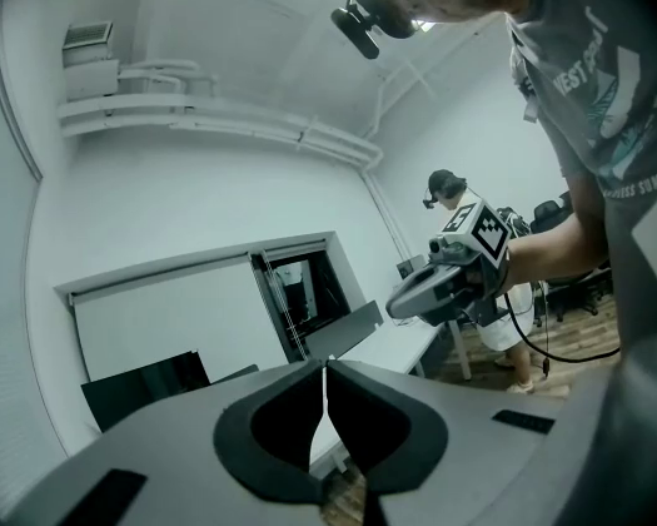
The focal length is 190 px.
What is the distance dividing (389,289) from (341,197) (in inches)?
45.59

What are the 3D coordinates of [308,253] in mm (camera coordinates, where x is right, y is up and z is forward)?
(-194, 92, 1817)

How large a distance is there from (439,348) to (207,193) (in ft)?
9.059

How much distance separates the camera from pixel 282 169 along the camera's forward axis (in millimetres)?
1694

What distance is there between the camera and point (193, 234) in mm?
1031

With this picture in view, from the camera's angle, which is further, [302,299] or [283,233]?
[302,299]

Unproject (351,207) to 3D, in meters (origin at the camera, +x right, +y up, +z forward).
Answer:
(0.257, 0.639, 2.105)

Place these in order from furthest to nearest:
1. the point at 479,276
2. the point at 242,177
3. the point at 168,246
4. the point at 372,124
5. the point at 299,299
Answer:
1. the point at 372,124
2. the point at 299,299
3. the point at 242,177
4. the point at 168,246
5. the point at 479,276

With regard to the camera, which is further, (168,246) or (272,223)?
(272,223)

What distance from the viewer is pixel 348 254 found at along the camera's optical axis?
177.2cm

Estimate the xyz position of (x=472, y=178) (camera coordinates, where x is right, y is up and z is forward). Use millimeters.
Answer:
(1592, 949, 1703)

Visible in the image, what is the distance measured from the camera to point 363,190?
2.422 meters

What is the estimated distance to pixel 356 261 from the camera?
1.802 metres

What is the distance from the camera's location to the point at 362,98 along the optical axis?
1959 mm

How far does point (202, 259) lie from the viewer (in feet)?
3.669

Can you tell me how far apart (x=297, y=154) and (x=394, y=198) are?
1392mm

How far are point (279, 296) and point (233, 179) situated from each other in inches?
39.71

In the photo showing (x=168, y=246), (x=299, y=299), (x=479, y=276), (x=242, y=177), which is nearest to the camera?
(x=479, y=276)

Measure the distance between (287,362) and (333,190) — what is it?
5.715 ft

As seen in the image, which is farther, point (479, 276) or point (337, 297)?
point (337, 297)

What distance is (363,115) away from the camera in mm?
2233

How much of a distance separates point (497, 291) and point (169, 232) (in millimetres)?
1413

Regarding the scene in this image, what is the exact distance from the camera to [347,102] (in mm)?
1953
